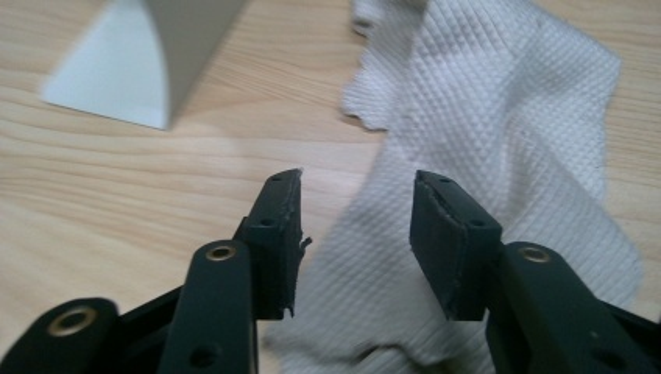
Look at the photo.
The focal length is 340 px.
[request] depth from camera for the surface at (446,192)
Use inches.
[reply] Depth: 3.4 in.
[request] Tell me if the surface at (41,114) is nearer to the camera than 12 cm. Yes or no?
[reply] no
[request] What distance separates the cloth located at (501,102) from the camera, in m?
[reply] Roughly 0.134 m.
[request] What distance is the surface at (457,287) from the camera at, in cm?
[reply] 7.4 cm or so.
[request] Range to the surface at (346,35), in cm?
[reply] Maybe 17.9 cm.
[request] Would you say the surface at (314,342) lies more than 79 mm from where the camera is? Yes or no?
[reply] yes
